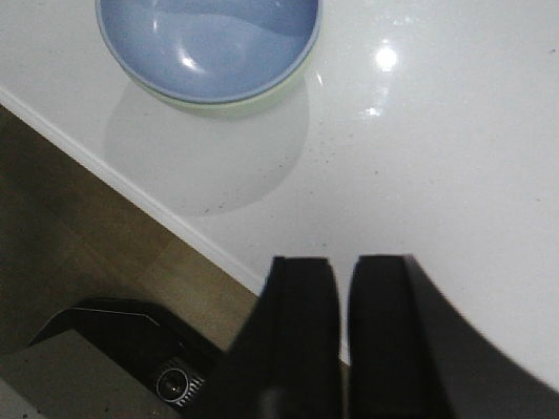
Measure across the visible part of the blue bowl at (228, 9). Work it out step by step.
Physical span ~ 12.8 cm
Edge pixels: (97, 9), (319, 9)
Span in the image = 319 - 97 = 222 px
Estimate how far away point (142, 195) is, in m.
0.34
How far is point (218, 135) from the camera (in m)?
0.35
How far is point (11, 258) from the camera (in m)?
1.04
